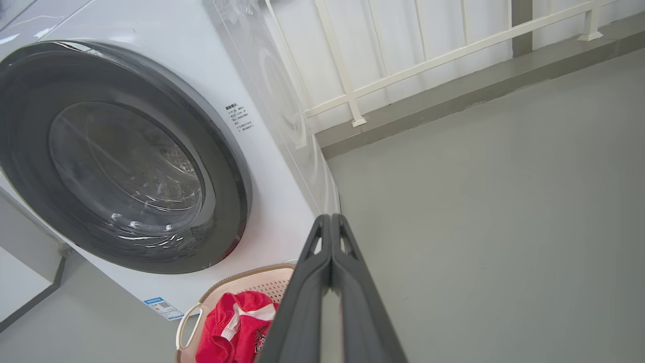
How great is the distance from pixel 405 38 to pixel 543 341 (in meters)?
1.161

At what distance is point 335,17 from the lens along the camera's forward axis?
3.481 ft

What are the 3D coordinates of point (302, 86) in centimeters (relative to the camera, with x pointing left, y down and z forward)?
(8.6, -44.8, 117.8)

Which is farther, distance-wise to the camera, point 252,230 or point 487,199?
point 487,199

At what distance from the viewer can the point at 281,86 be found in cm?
59.7

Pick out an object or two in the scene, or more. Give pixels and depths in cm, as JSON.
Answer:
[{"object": "low grey kerb", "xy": [453, 93], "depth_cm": 113.8}]

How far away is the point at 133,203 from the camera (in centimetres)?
55.8

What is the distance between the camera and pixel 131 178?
511 mm

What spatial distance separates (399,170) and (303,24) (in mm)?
747

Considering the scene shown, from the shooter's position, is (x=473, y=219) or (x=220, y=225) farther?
(x=473, y=219)

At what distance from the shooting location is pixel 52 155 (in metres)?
0.438

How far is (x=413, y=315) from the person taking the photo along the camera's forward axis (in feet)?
1.558

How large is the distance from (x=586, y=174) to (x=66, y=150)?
1.130 meters

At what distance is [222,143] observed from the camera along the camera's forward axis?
0.389 meters

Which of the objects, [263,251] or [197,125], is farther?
[263,251]

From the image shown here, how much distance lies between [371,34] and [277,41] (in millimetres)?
420

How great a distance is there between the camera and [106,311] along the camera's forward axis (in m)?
0.914

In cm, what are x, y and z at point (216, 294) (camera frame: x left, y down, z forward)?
(25.2, 27.8, 59.3)
